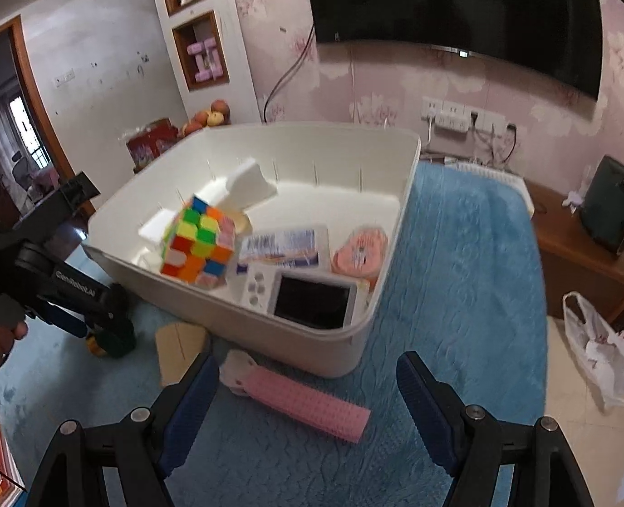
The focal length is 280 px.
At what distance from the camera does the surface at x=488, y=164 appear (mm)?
Estimated at 942 millimetres.
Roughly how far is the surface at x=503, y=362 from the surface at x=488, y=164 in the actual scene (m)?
Roughly 1.068 metres.
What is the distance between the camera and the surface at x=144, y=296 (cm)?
Estimated at 24.1 centimetres.
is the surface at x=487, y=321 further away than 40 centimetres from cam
No
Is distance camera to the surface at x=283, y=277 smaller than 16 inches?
Yes
